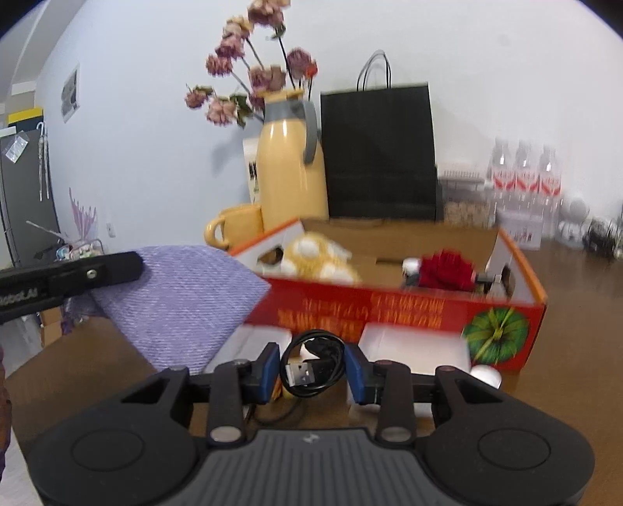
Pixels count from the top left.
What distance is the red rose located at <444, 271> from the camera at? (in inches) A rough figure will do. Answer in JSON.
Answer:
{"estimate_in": 10}
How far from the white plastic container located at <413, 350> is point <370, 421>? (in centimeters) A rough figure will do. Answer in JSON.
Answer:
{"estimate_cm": 6}
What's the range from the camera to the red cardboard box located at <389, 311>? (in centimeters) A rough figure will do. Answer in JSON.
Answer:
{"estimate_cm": 23}
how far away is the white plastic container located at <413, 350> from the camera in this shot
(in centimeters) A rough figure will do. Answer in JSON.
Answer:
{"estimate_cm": 19}
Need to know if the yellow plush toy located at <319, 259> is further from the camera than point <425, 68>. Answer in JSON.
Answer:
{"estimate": false}
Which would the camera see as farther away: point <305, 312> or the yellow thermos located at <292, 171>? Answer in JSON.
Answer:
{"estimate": "yellow thermos located at <292, 171>"}
